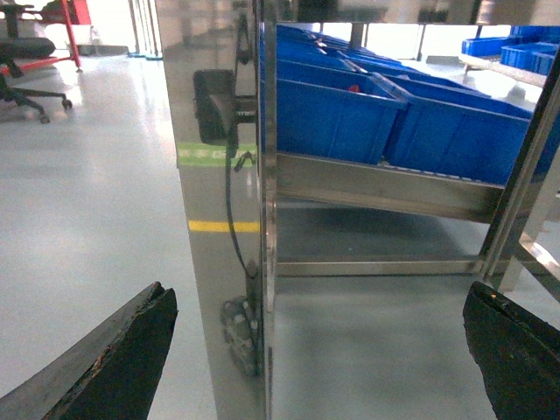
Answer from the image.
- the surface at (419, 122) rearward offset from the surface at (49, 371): 0.754 m
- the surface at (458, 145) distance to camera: 0.864 m
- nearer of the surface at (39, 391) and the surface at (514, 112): the surface at (39, 391)
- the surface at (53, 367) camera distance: 0.068 m
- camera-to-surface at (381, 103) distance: 0.782 m
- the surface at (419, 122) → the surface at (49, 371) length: 0.872 m
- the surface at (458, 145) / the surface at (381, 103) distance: 0.239 m
